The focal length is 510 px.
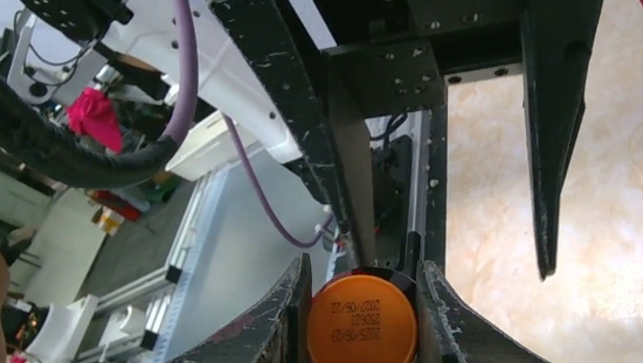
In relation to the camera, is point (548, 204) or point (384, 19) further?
point (384, 19)

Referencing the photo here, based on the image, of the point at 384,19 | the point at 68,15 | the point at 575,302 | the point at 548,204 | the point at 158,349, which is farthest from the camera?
the point at 158,349

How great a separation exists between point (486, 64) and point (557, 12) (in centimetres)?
6.2

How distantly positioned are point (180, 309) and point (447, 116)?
0.533 m

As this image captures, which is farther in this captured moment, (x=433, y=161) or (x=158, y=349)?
(x=158, y=349)

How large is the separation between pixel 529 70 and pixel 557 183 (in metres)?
0.039

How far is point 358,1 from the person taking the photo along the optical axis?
7.10 inches

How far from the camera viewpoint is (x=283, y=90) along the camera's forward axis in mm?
175

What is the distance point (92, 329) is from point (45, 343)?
0.082m

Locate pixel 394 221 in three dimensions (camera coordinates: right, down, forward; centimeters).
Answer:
(8.5, 4.6, 57.4)

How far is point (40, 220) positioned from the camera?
4921 millimetres

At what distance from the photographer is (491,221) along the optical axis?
18.82 inches

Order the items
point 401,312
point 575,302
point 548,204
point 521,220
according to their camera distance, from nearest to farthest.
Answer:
point 401,312 → point 548,204 → point 575,302 → point 521,220

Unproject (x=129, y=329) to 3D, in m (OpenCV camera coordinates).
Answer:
(-0.332, 0.260, 0.914)

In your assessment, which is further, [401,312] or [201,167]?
[201,167]

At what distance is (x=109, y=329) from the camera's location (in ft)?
3.229

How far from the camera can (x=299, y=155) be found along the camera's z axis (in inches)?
19.95

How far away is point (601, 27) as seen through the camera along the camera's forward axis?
51.0 centimetres

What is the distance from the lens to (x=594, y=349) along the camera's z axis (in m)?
0.341

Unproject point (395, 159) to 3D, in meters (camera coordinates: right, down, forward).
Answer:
(0.095, -0.028, 0.633)

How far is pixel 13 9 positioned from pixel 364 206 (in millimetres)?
699

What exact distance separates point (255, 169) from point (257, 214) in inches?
4.95

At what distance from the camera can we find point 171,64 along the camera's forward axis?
457 millimetres
